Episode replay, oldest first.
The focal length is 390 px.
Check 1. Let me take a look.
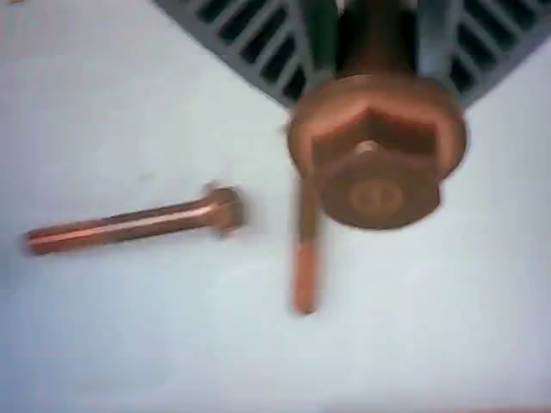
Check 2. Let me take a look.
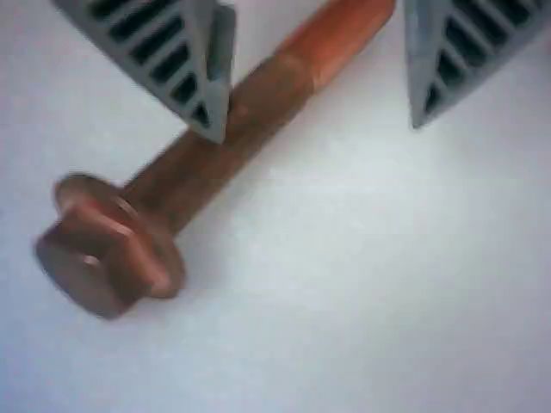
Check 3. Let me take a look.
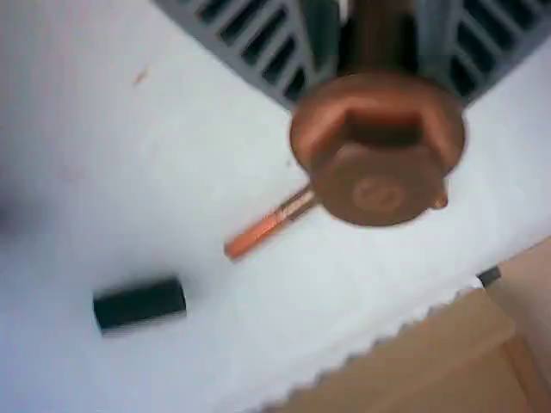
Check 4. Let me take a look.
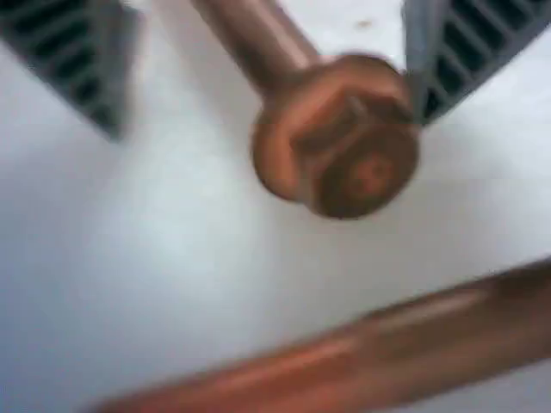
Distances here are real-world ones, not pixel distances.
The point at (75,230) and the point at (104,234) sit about 0.4 inches from each other.
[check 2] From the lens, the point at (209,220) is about 6.0 inches away.
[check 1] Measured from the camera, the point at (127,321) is 10.6 inches away.
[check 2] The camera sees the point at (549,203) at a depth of 5.4 inches.
